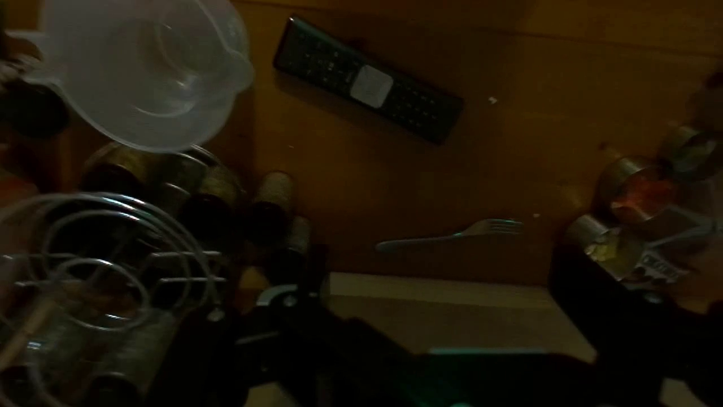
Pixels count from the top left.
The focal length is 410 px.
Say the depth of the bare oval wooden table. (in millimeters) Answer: I don't see a bare oval wooden table.
please estimate depth for pixel <492, 241>
(in millimeters) Answer: 524 millimeters
depth of the fork
(in millimeters) Answer: 515 millimeters
Tell me the distance from the viewpoint to pixel <561, 237>. (in millimeters) Answer: 524 millimeters
